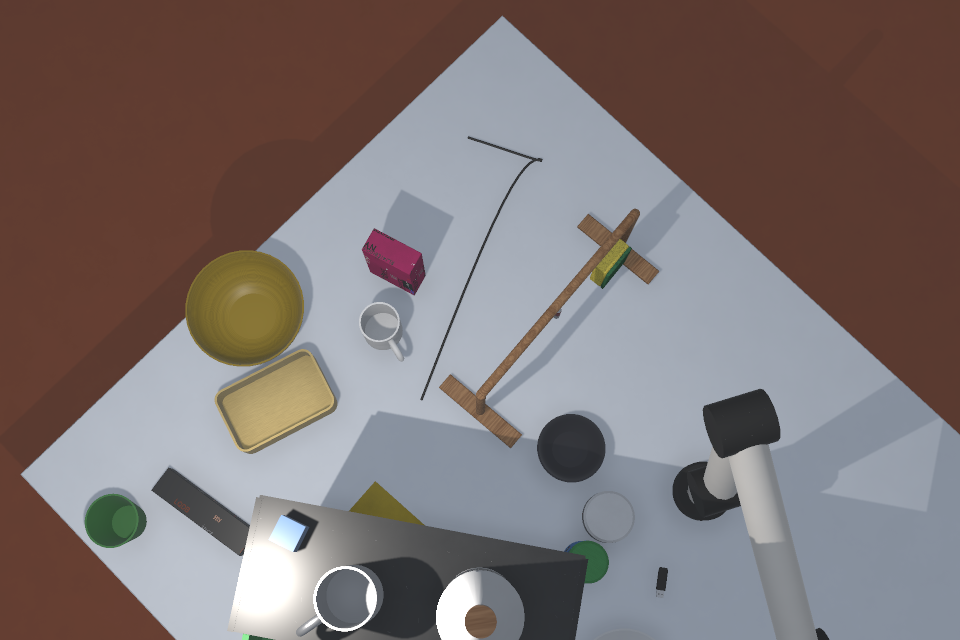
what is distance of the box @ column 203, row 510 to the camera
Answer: It's roughly 1.94 m from the lens.
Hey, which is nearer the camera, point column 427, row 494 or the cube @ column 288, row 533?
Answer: That would be the cube @ column 288, row 533.
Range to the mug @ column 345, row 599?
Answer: The depth is 1.39 m.
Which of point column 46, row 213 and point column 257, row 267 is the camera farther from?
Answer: Point column 46, row 213 is further.
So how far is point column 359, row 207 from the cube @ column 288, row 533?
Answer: About 0.82 m, straight-line.
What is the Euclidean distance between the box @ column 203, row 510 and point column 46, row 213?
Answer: Straight line: 1.13 m.
